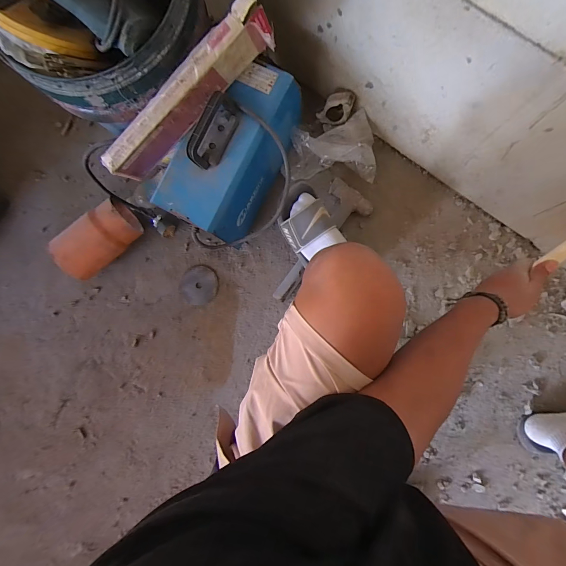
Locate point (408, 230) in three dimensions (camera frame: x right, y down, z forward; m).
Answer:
(0.299, -0.124, 0.738)

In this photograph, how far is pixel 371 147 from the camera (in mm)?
709

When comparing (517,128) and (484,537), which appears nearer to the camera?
(484,537)

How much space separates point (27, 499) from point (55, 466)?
3.86 inches

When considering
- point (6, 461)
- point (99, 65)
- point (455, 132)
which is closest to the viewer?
point (99, 65)

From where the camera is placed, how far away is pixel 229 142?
1.809ft

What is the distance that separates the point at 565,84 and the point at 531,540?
56.2 cm

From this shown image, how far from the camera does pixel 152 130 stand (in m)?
0.506

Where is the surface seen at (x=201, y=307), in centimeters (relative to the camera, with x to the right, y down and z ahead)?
(-19.6, 5.9, 74.7)

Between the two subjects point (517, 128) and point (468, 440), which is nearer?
point (517, 128)

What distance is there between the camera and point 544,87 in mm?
412

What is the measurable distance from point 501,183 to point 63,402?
1041 millimetres

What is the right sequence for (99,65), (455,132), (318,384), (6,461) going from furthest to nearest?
(6,461) → (455,132) → (99,65) → (318,384)

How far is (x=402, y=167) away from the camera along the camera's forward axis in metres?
0.737

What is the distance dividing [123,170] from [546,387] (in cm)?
97.6

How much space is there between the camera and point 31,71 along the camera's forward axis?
1.447 ft

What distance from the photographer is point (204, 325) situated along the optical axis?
74.8 cm

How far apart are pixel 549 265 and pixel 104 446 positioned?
0.926 metres

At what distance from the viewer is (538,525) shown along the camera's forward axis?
15.04 inches

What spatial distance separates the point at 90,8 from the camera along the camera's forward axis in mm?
391

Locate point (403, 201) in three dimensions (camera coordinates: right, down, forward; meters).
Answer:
(0.288, -0.194, 0.739)

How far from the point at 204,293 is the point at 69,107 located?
16.82 inches

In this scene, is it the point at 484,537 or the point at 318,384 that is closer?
the point at 318,384
